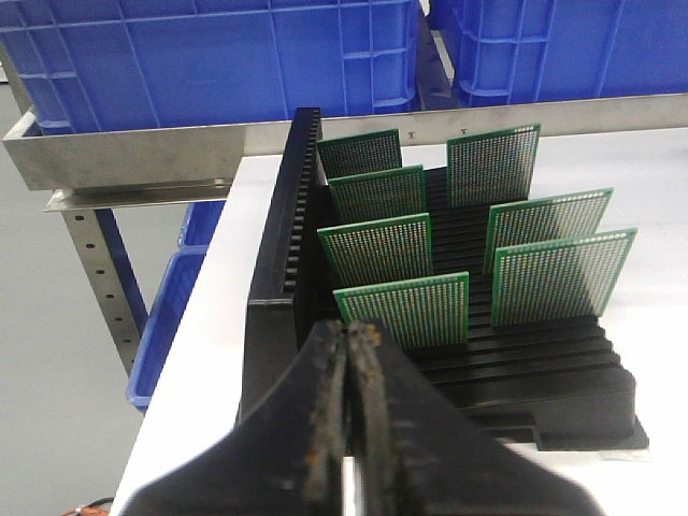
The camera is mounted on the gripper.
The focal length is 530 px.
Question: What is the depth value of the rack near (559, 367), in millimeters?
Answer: ~265 mm

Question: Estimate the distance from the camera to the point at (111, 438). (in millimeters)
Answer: ~1193 mm

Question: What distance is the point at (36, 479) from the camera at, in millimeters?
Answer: ~1117 mm

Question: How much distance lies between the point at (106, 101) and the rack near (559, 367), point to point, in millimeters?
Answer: ~507 mm

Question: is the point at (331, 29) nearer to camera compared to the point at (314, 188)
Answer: No

